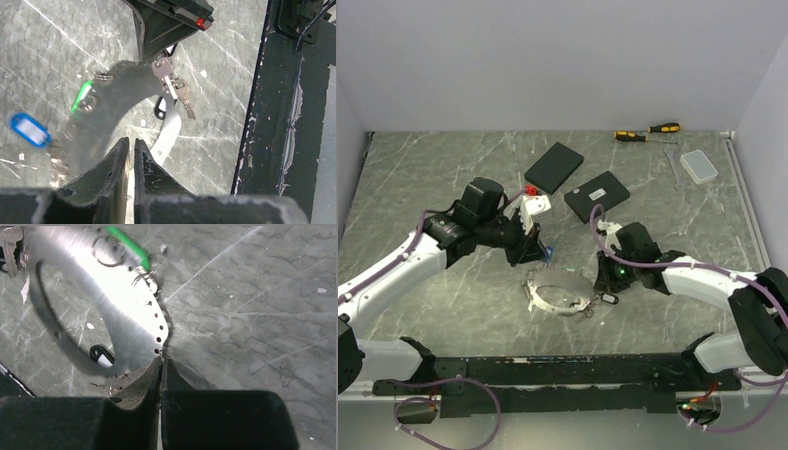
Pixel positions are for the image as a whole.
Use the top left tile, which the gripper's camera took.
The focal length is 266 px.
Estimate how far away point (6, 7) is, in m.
0.309
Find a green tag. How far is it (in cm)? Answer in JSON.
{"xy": [82, 96], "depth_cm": 31.4}
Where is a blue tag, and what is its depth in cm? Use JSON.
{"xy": [29, 129], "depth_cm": 29.0}
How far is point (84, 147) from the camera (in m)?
0.306
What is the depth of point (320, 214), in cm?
35.7
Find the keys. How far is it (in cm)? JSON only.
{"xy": [177, 84], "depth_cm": 34.2}
